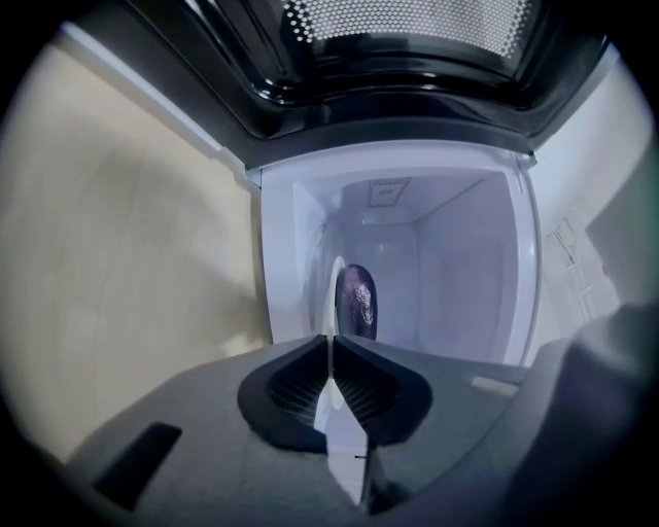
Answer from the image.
Prompt: So is point [328, 161] further from the camera than 20 centimeters, would you say? Answer in JSON.
Response: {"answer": false}

Prompt: Camera distance of point [282, 231] in cm? Answer in JSON.
Response: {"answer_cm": 12}

Prompt: Is point [252, 278] less than 7.8 centimeters from the camera? Answer in JSON.
Response: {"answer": false}

Prompt: Point [422, 248] and point [452, 159]: which one is nearer to the camera? Answer in JSON.
Response: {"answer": "point [452, 159]"}

